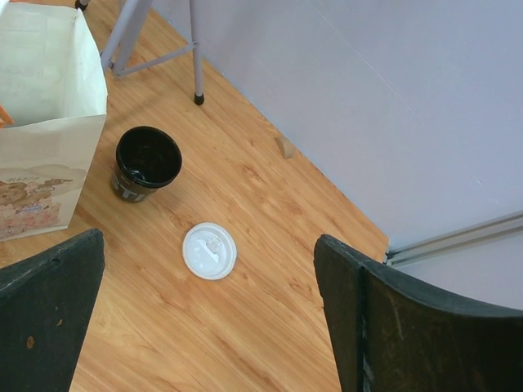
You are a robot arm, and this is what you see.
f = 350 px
<question>What advance is still needed to bring the fingertips level with the round white lid located at x=210, y=251? (in meters) Number only.</question>
<answer>0.213</answer>
